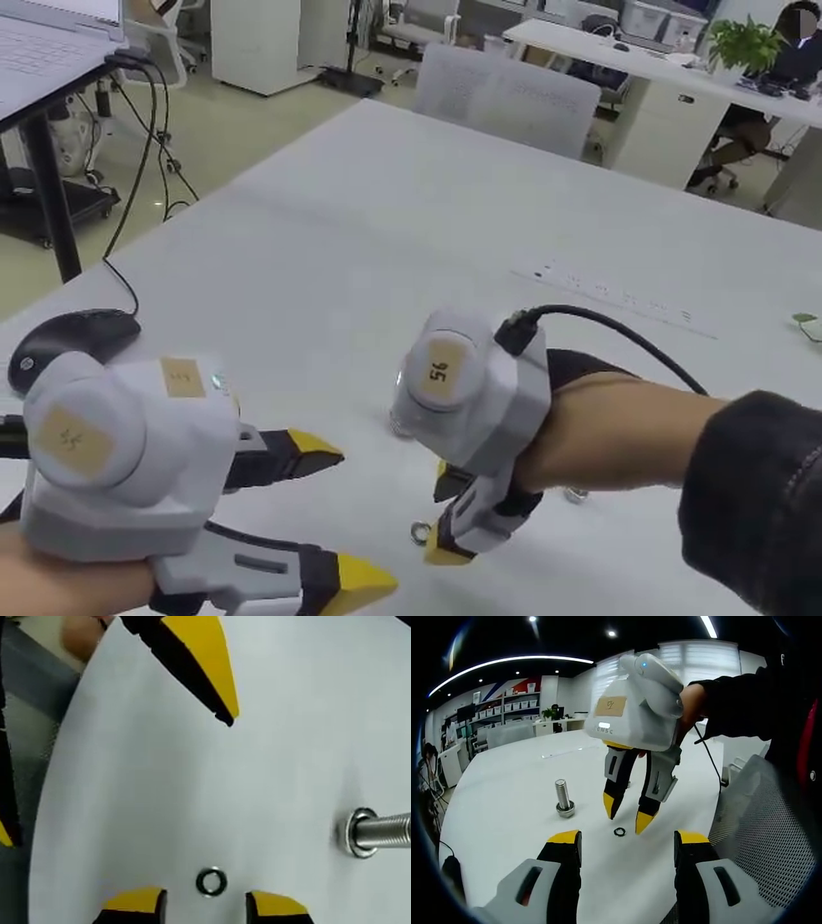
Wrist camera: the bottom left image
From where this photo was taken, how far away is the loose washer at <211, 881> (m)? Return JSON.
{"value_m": 0.138}
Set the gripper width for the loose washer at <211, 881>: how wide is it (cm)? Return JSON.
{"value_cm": 1.9}
